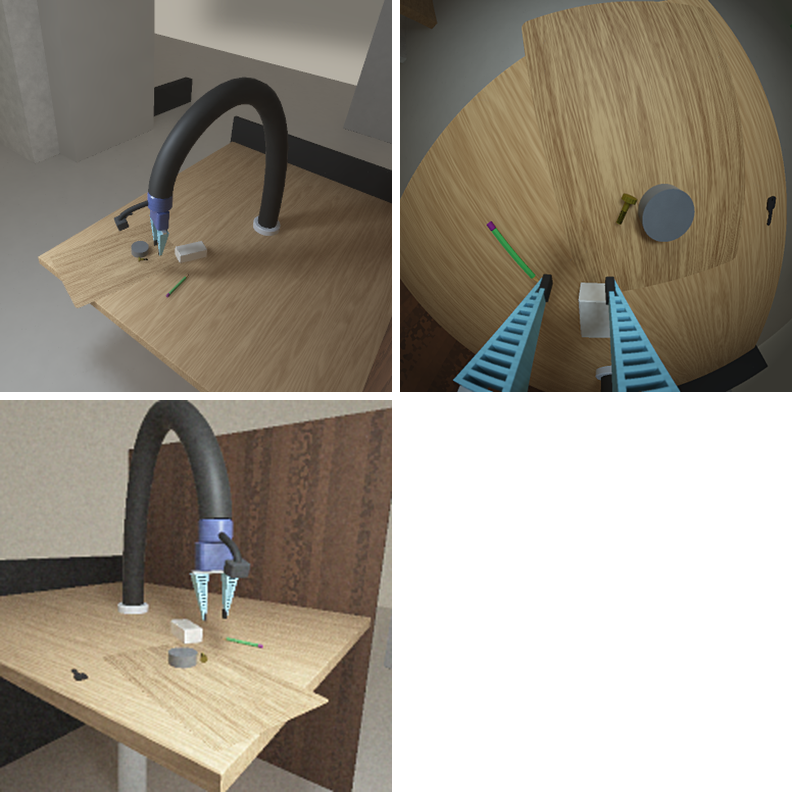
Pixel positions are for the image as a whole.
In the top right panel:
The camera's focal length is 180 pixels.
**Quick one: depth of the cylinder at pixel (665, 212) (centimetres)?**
15

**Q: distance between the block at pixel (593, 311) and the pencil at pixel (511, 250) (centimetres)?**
12

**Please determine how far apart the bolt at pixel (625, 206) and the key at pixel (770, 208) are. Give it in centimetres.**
21

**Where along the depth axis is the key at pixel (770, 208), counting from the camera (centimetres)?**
17

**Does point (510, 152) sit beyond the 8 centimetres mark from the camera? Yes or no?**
Yes

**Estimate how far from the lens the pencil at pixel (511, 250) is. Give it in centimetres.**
19

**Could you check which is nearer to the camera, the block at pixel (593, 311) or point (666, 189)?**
point (666, 189)

